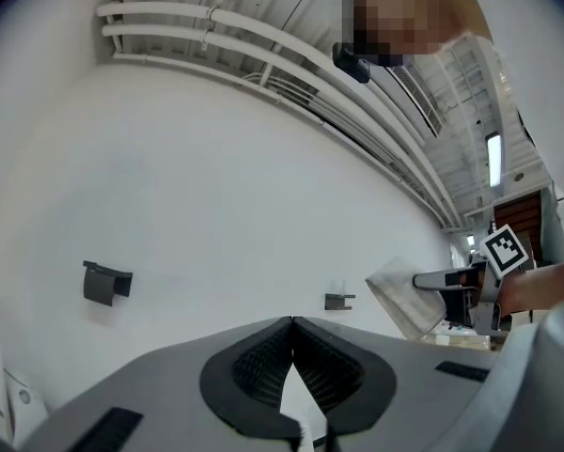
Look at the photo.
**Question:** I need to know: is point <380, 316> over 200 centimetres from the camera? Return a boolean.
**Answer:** False

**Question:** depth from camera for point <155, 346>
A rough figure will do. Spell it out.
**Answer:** Fifty-one centimetres.

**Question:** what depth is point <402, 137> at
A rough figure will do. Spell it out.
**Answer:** One hundred forty-seven centimetres.

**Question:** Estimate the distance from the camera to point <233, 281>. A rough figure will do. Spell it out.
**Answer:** Seventy-seven centimetres.

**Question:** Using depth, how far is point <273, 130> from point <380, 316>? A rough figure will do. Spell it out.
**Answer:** One hundred ninety centimetres.

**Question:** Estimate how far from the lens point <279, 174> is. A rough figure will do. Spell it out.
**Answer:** One hundred fourteen centimetres.

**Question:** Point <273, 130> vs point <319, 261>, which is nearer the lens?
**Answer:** Point <319, 261>.

